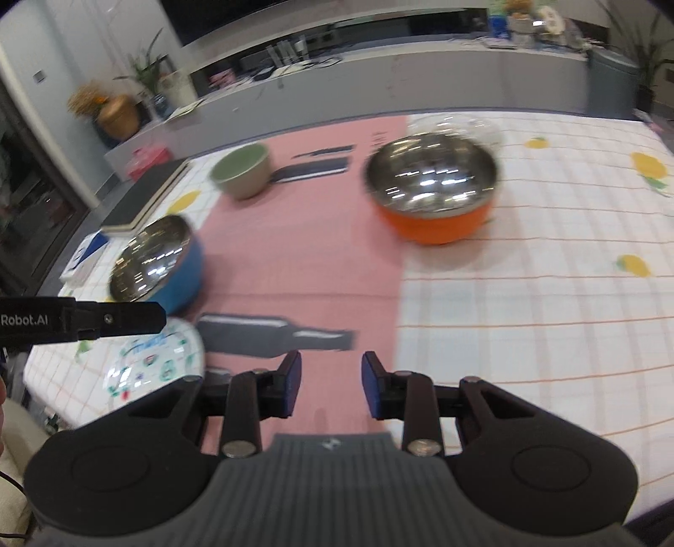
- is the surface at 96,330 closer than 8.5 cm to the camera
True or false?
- False
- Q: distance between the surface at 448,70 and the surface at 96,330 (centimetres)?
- Best guess: 153.9 cm.
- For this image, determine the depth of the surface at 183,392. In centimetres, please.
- The surface at 183,392 sits about 7.6 cm away.
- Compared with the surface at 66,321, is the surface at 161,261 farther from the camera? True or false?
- True
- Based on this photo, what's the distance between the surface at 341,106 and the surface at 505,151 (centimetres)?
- I'd say 126.2 cm.
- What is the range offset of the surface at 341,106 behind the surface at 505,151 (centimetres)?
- About 103.4 cm.
